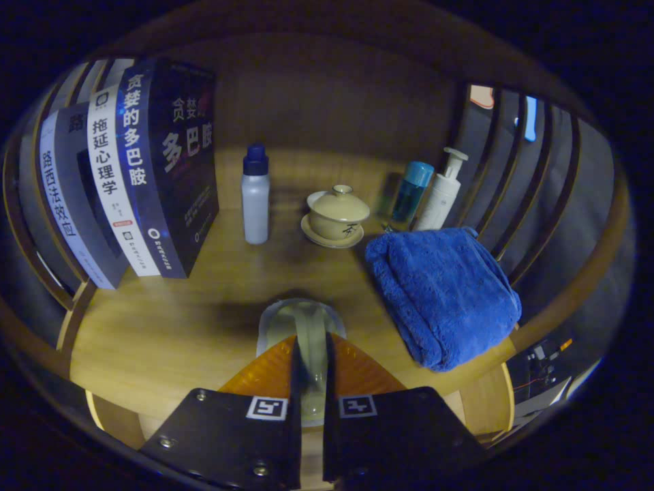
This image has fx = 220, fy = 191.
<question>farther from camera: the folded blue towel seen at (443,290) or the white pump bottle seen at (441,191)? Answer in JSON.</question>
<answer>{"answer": "white pump bottle"}</answer>
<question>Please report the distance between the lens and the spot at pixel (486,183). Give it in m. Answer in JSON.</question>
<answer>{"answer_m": 0.277}</answer>
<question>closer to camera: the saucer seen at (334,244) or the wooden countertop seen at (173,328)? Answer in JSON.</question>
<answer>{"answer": "wooden countertop"}</answer>
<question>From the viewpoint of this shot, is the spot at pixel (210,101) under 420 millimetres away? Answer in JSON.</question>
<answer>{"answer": true}</answer>
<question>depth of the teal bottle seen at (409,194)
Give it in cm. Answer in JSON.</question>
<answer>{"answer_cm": 30.7}</answer>
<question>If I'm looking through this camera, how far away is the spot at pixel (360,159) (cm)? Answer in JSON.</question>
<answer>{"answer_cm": 33.0}</answer>
